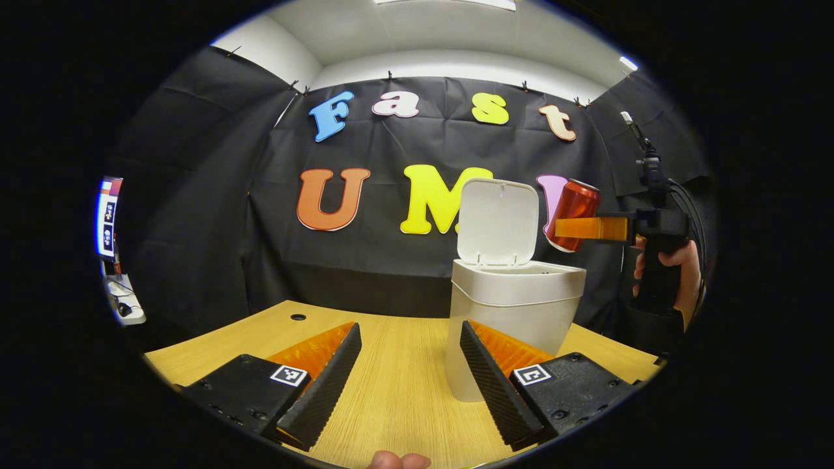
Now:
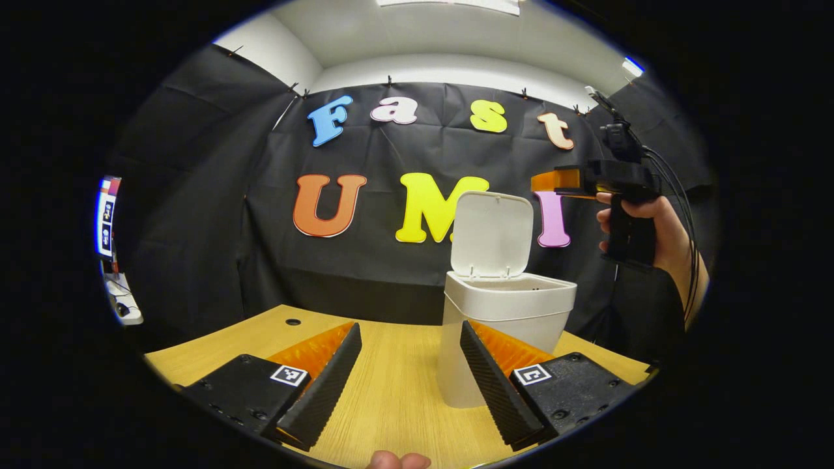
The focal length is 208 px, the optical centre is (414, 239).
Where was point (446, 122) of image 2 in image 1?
[448, 115]
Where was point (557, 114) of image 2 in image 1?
[558, 106]
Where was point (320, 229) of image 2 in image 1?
[325, 223]
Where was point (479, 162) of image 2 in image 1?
[482, 153]
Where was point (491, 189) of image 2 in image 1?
[495, 178]
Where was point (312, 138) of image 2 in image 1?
[314, 134]
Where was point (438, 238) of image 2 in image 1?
[443, 229]
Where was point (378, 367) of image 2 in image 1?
[385, 360]
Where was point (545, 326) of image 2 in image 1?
[556, 313]
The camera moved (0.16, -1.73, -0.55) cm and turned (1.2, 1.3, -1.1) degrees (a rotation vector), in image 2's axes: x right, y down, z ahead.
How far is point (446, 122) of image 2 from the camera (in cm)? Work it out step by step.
In image 1: (448, 115)
Lens distortion: too large to triangulate
Depth by eye ≈ 80.1 cm
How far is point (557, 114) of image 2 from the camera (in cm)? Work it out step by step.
In image 1: (558, 106)
Lens distortion: too large to triangulate
Depth by eye ≈ 74.1 cm
